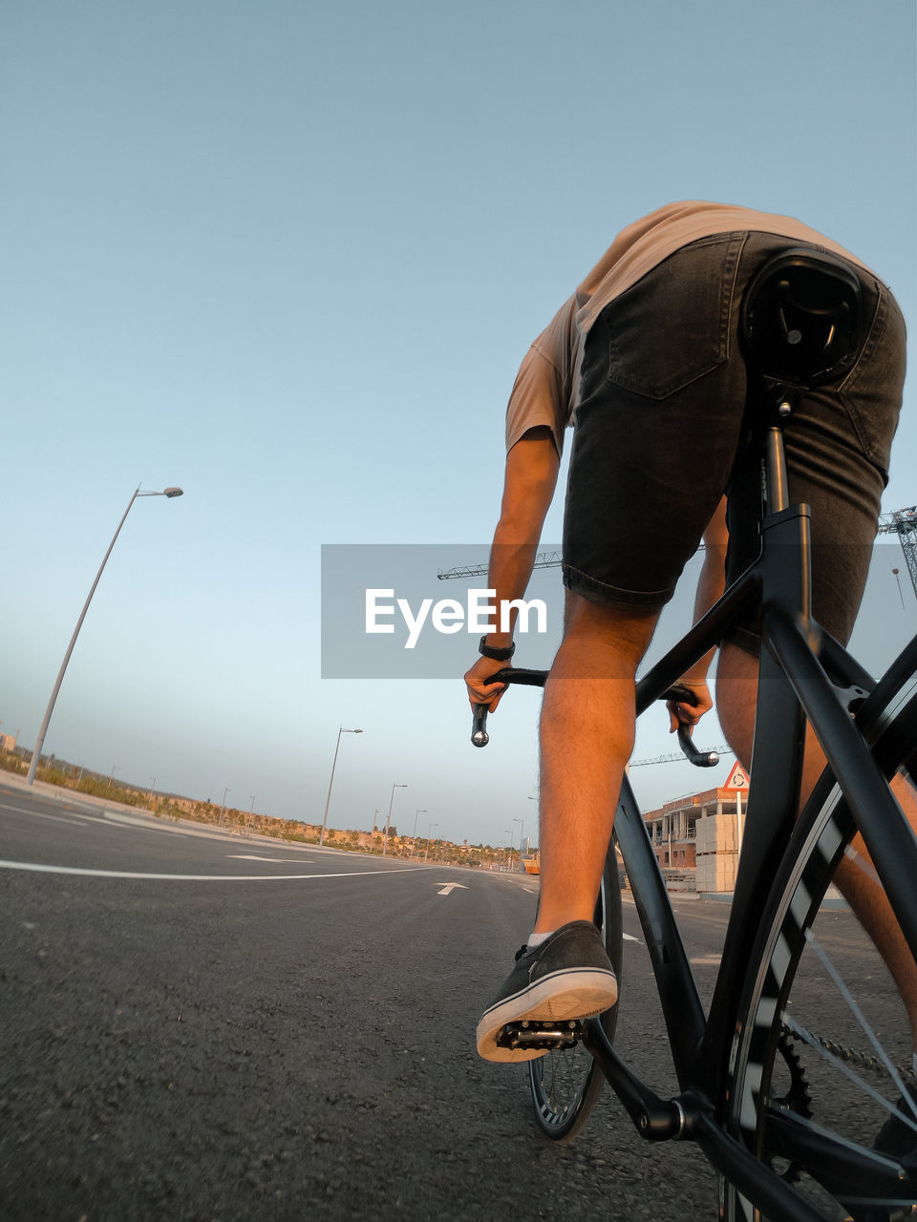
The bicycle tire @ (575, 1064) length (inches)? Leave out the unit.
25.1
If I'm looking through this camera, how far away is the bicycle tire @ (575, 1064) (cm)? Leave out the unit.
162.3
